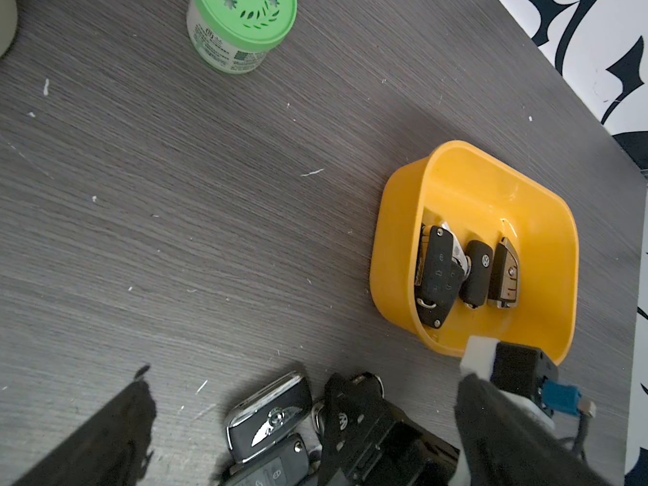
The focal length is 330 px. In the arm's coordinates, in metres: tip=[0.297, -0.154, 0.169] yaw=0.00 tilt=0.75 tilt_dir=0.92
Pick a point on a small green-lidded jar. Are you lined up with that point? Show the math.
Small green-lidded jar: pixel (242, 5)
Spot straight below the gripper: (193, 316)
Gap right in the image ≈ 0.013 m
Gap up in the image ≈ 0.188 m
Image right, in the arm's axes = (cos(yaw), sin(yaw)) = (cos(0.00), sin(0.00)) = (1.000, 0.000)
Image up, in the arm's axes = (-sin(yaw), cos(yaw)) = (0.000, 1.000)
Move = gap right × image right + gap up × image up = 0.013 × (1.000, 0.000) + 0.188 × (0.000, 1.000) = (0.013, 0.188) m
Target = tip + move = (0.297, -0.154) + (0.013, 0.188) = (0.310, 0.034) m
Length of the move = √(0.013² + 0.188²) = 0.188 m
Lined up (within 0.02 m)? 0.188 ≥ 0.02, so no
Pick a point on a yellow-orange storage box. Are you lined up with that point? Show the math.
Yellow-orange storage box: pixel (397, 217)
Spot straight below the gripper: (193, 316)
Gap right in the image ≈ 0.153 m
Gap up in the image ≈ 0.068 m
Image right, in the arm's axes = (cos(yaw), sin(yaw)) = (cos(0.00), sin(0.00)) = (1.000, 0.000)
Image up, in the arm's axes = (-sin(yaw), cos(yaw)) = (0.000, 1.000)
Move = gap right × image right + gap up × image up = 0.153 × (1.000, 0.000) + 0.068 × (0.000, 1.000) = (0.153, 0.068) m
Target = tip + move = (0.297, -0.154) + (0.153, 0.068) = (0.450, -0.086) m
Length of the move = √(0.153² + 0.068²) = 0.167 m
Lined up (within 0.02 m)? 0.167 ≥ 0.02, so no
